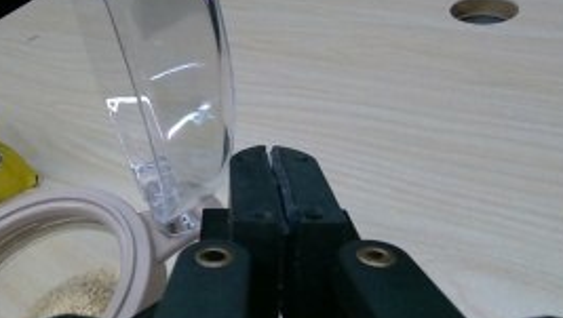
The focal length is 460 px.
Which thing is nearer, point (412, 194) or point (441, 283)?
point (441, 283)

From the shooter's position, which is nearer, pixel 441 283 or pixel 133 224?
pixel 133 224

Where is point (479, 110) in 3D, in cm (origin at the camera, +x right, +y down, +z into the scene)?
(12.3, -3.1, 30.2)

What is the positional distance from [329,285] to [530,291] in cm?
16.7

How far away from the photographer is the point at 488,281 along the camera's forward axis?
0.217 m

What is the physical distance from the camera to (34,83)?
41.4cm

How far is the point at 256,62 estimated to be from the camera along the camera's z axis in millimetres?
384

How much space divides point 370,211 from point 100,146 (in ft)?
0.655

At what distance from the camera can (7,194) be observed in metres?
0.294

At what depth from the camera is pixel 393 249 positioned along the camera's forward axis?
0.078m

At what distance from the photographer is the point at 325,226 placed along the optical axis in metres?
0.081

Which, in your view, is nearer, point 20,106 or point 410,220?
point 410,220

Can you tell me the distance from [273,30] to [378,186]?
21.1 cm

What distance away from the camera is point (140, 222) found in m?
0.138

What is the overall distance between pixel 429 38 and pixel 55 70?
0.338 metres

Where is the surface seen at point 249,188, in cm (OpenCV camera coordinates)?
(-0.7, 0.6, 9.4)

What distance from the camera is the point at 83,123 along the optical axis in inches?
13.85
